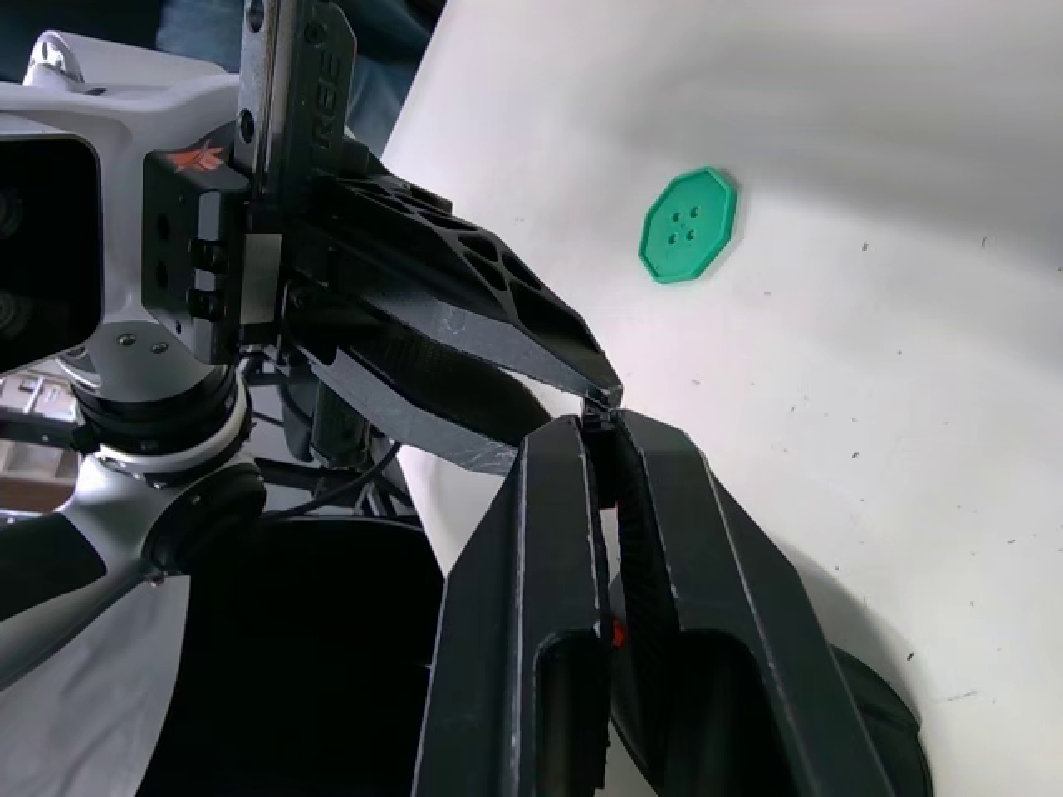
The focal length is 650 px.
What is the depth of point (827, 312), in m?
0.201
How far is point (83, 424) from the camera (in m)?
0.264
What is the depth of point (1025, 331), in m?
0.155
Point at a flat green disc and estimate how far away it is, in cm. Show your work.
Position in the image: (686, 226)
Endpoints: (650, 271), (727, 179)
Size in pixels = √((727 − 650)² + (271 − 179)²) = 120 px
Real size ≈ 4.6 cm
Depth = focal length × real size ÷ size in pixels = 650 × 4.6 ÷ 120 = 24.9 cm
